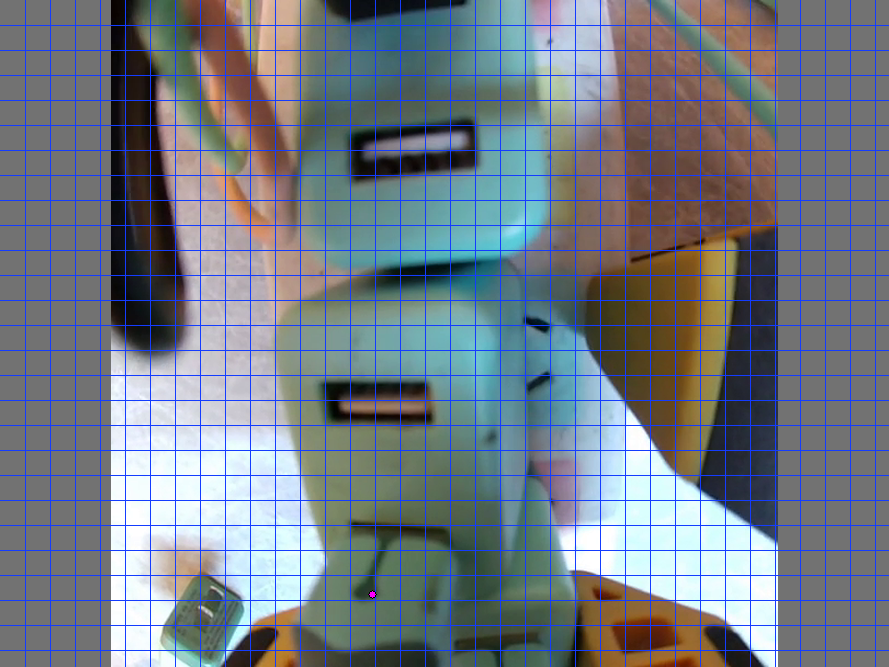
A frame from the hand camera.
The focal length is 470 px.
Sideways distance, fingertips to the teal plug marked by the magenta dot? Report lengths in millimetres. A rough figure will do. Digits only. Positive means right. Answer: -15
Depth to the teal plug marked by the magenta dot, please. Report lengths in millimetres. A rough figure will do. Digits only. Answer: 44
